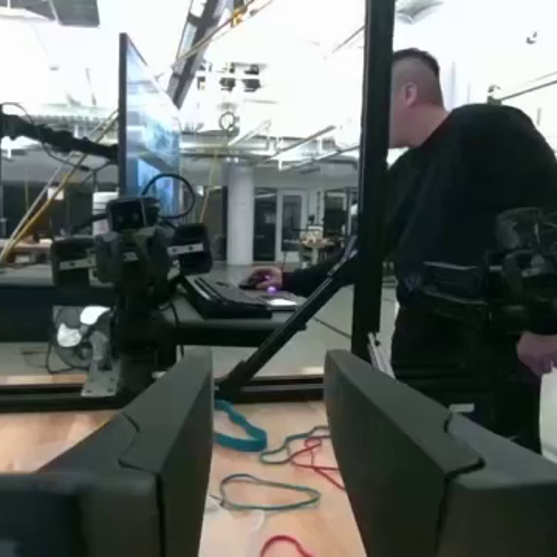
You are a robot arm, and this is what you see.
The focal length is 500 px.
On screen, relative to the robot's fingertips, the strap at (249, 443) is lower.
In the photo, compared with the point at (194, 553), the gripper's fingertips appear higher.
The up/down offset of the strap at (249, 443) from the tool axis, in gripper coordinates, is 0.25 m down.
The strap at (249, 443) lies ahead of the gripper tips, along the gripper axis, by 0.30 m.
